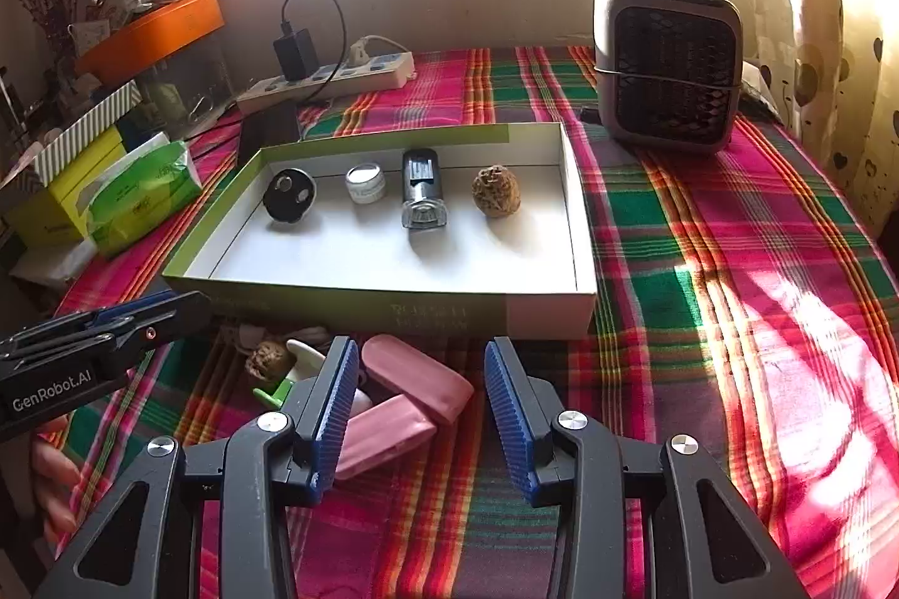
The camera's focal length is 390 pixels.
Input: For a two-finger grasp, how wide is the walnut at pixel column 495, row 184 in cm?
Output: Approx. 2.8 centimetres
Input: Give the depth of the plaid cloth relative to the camera. In cm, please.
Output: Approx. 15.4 centimetres
Input: whats closer to the camera the walnut at pixel column 495, row 184 or the pink case at pixel column 397, row 365
Output: The pink case
